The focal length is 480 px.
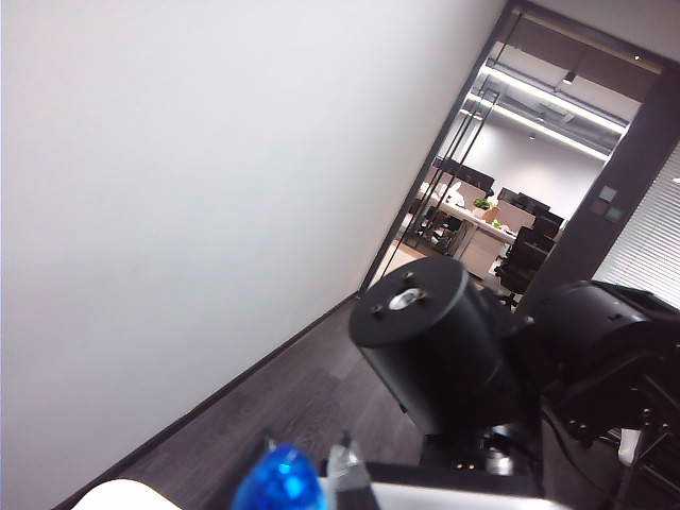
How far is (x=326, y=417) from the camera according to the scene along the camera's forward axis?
6.952 feet

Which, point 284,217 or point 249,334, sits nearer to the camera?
point 284,217

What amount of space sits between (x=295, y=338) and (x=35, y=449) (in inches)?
61.24

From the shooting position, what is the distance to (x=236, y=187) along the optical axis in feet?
3.836

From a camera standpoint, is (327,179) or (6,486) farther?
(327,179)

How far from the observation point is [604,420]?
22.5 centimetres

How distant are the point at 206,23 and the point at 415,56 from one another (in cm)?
118.2

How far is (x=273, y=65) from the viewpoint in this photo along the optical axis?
41.37 inches

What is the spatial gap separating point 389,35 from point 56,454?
1436mm

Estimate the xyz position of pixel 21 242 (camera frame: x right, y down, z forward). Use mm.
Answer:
(-473, -20, 701)

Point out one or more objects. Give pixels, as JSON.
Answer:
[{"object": "cap", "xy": [283, 485]}]

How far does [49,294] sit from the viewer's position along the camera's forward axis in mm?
797

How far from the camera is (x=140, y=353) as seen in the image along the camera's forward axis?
1.161 m

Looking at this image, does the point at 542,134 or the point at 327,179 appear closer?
the point at 327,179

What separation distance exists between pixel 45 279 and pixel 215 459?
3.521 feet

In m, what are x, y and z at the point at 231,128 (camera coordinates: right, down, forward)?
(-0.251, -0.273, 1.027)

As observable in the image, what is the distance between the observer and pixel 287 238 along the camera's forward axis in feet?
5.303

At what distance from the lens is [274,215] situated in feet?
4.706
